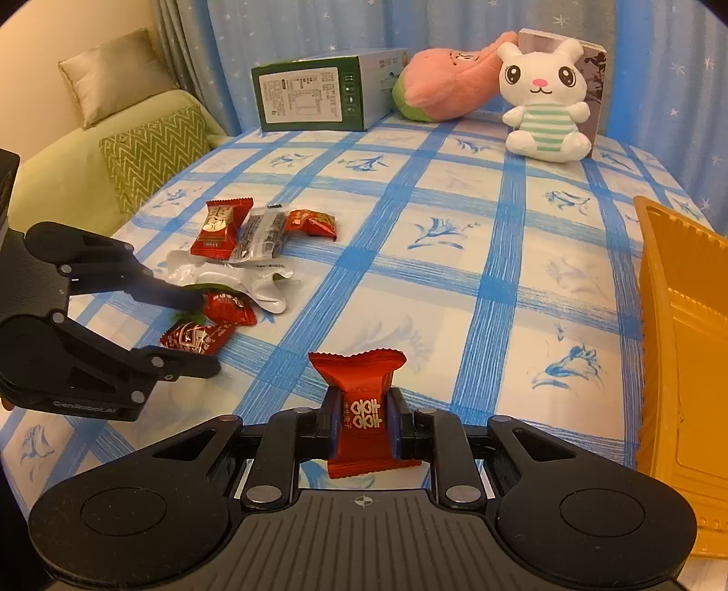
1. If this photo were rotated 90 degrees clockwise, would the plain red snack packet at (362, 376) end up above or below the red candy at (223, 308)?
below
2. Is it true that the red candy at (223, 308) is anywhere but the right half of the image?
yes
